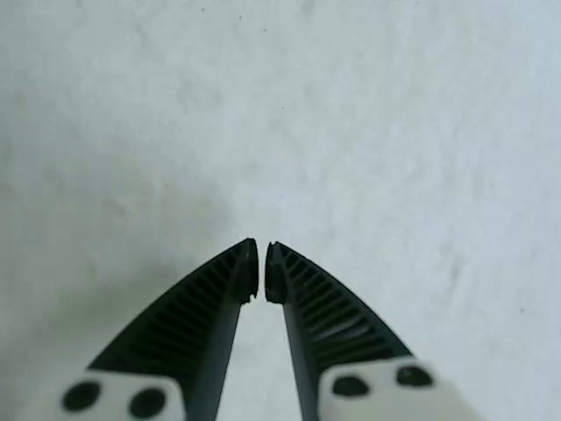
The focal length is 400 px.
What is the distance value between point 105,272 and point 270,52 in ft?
0.355

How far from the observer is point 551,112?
0.789 feet

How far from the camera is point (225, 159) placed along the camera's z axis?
0.517 feet

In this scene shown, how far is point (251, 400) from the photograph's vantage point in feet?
0.520

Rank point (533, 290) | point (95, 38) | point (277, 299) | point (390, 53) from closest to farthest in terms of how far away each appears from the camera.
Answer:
1. point (277, 299)
2. point (95, 38)
3. point (390, 53)
4. point (533, 290)

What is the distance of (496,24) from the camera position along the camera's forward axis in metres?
0.224

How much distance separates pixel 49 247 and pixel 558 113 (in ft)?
0.920

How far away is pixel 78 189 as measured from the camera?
137 millimetres

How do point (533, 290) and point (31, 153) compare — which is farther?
point (533, 290)

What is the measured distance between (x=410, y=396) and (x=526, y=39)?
0.241 m

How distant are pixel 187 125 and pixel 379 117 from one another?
9.1 cm

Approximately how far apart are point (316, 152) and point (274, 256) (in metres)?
0.066

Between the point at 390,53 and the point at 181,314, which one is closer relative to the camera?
the point at 181,314

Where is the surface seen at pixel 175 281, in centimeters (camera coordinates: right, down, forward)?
(-3.7, 2.9, 14.9)

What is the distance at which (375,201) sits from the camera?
0.186 metres

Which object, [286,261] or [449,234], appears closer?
[286,261]

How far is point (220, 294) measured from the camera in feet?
0.352

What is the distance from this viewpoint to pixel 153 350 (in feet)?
0.291

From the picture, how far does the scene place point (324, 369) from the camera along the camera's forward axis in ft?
0.275

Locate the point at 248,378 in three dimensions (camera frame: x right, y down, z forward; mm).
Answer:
(-11, 69, 158)

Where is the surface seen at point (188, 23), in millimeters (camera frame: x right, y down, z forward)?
(-34, -70, 155)

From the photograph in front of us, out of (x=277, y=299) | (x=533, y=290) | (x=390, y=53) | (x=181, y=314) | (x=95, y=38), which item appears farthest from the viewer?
(x=533, y=290)

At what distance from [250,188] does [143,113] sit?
1.93 inches
